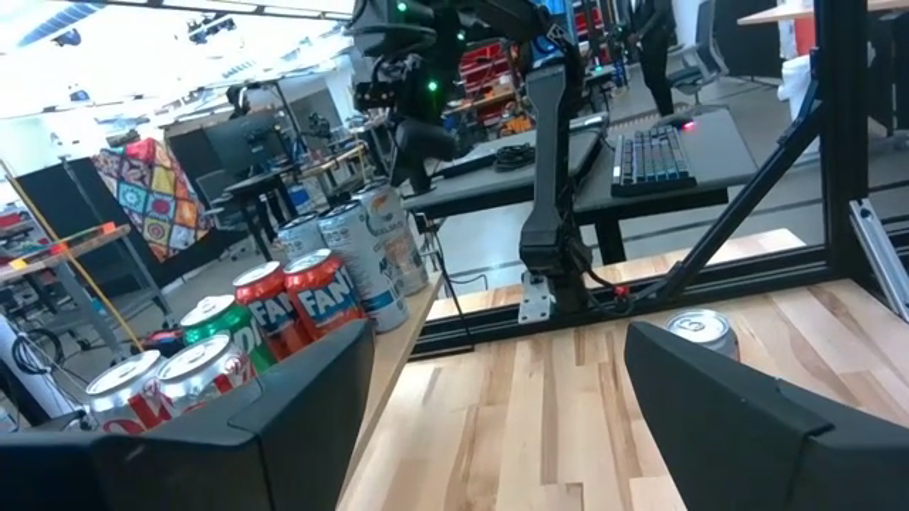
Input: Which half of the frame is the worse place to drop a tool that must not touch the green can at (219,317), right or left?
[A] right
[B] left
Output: [B] left
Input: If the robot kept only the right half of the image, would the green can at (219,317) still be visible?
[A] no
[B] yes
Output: [A] no
